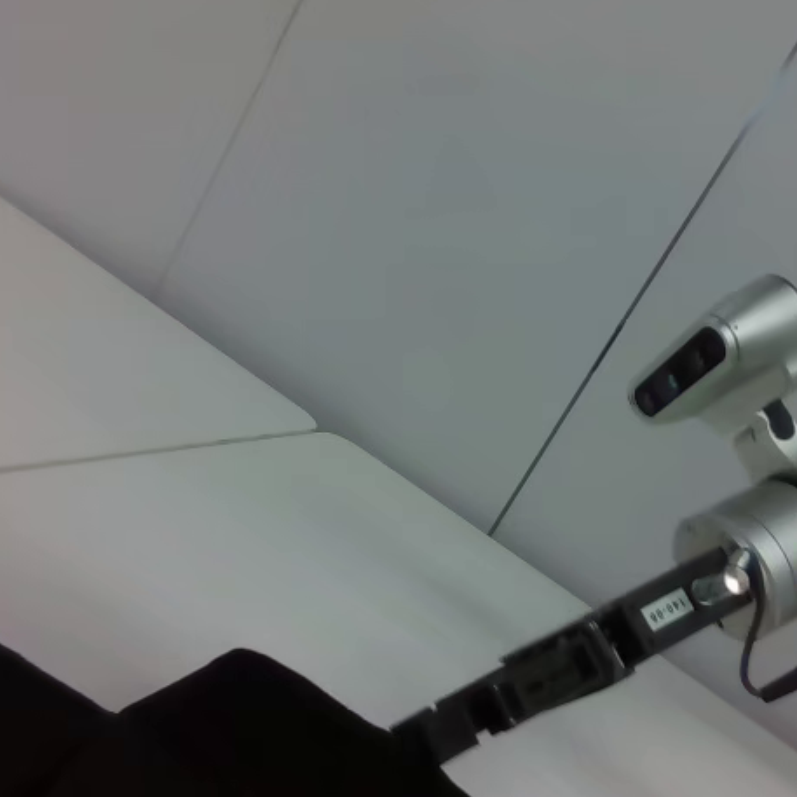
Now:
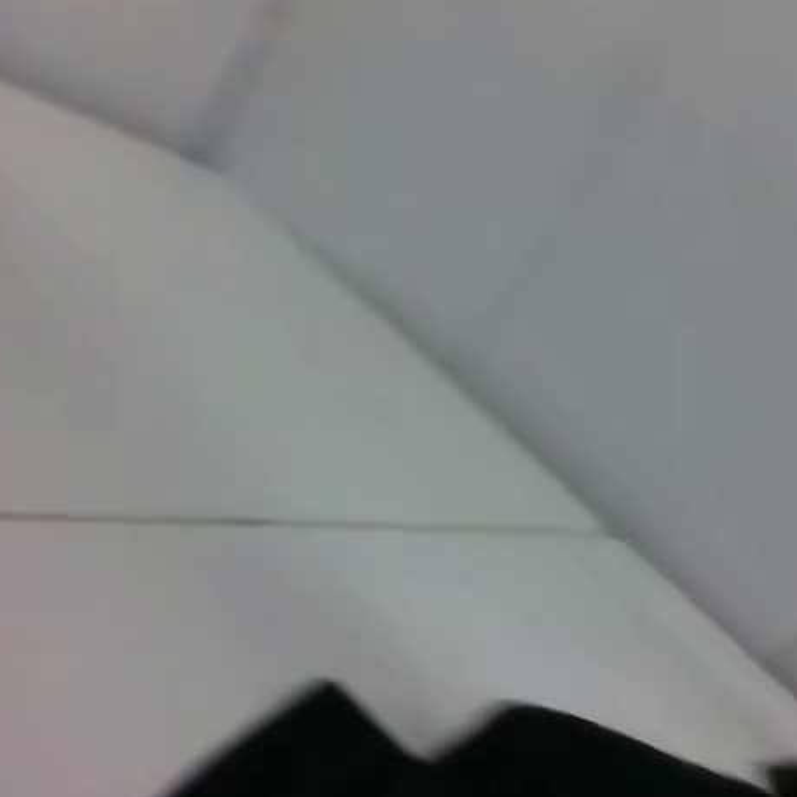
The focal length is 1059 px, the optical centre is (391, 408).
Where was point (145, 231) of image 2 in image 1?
out of view
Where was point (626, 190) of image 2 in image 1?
[310, 89]
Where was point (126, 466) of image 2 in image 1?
out of view
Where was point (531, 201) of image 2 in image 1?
[217, 108]
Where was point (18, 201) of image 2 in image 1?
out of view
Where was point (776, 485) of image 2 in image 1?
[488, 365]
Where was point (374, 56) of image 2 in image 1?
out of view
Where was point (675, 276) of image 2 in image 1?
[369, 172]
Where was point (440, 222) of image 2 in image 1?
[126, 140]
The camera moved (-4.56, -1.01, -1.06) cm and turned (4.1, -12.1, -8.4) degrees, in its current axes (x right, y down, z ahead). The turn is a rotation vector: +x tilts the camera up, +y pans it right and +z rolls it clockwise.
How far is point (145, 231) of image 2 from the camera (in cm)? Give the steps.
Same point in image 1: out of view, so can't triangulate
Depth by eye ≈ 83.2 cm
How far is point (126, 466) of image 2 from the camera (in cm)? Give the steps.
Same point in image 1: out of view, so can't triangulate
Depth by eye ≈ 49.7 cm
